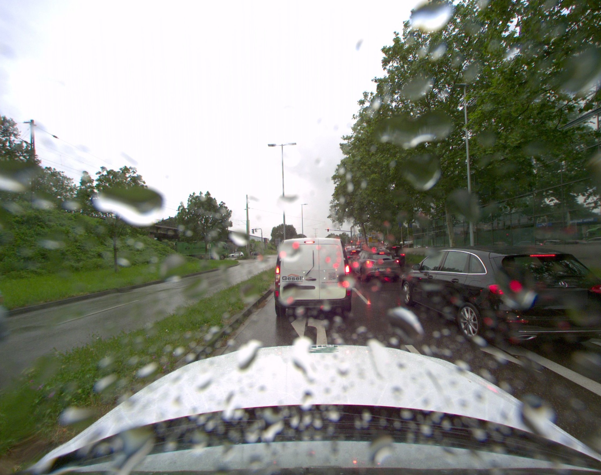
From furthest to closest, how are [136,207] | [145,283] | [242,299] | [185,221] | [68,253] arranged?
[185,221] > [68,253] > [136,207] > [145,283] > [242,299]

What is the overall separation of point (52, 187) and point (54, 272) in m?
68.2

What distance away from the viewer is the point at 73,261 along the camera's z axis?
19.6 meters

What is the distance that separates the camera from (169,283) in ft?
58.3

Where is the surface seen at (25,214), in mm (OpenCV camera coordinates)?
(-23097, -1897, 23217)

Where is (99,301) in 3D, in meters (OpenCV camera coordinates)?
(-8.99, 2.86, 12.06)

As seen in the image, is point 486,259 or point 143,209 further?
point 143,209

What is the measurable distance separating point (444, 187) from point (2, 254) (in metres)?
27.7

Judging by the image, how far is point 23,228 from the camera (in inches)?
827

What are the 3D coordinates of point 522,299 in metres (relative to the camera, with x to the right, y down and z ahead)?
(3.10, 0.86, 3.42)

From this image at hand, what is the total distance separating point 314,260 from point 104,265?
21711 millimetres

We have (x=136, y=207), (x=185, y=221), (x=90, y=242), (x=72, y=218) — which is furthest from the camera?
(x=185, y=221)

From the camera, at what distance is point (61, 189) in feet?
229

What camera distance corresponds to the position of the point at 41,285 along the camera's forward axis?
15.3 feet

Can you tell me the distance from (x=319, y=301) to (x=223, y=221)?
2939 centimetres

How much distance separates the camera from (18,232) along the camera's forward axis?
19.9m

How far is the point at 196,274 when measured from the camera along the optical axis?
69.7ft

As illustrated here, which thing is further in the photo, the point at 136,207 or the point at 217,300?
the point at 136,207

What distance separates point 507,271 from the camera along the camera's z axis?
380cm

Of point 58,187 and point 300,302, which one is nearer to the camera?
point 300,302

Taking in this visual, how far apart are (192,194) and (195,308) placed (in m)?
30.1

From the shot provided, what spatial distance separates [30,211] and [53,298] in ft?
79.4

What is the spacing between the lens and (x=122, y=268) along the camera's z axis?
68.3 feet
